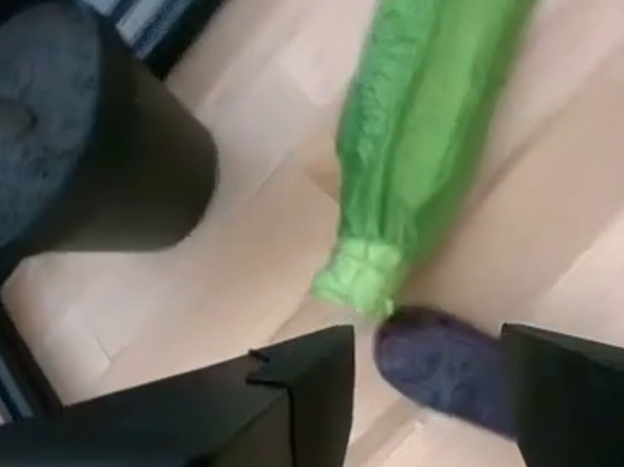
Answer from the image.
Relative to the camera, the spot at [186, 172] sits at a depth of 280 mm.
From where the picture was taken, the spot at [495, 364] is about 194 mm away.
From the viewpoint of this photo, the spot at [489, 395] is 193 mm away.
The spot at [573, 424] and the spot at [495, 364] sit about 121 mm from each other.
